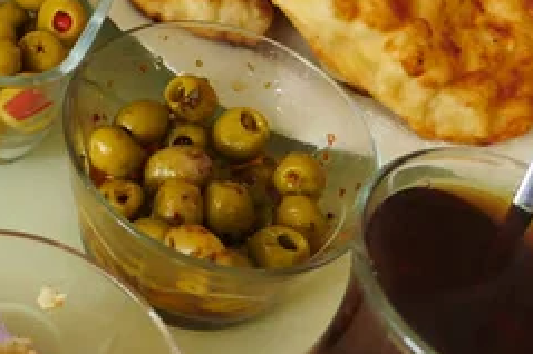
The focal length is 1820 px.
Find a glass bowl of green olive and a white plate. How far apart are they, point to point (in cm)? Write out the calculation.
Glass bowl of green olive: at (212, 168), depth ~ 55.3 cm
White plate: at (389, 134), depth ~ 58.5 cm
Offset in the image plane ~ 5.9 cm
Depth offset = 58.5 - 55.3 = 3.2 cm
Straight-line distance = sqrt(offset in the image plane**2 + depth offset**2) = sqrt(5.9**2 + 3.2**2) = 6.7 cm
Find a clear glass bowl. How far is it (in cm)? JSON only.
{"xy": [68, 330], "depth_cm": 50.8}
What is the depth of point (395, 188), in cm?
50.2
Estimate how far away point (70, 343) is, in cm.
50.7
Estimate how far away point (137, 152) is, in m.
0.554
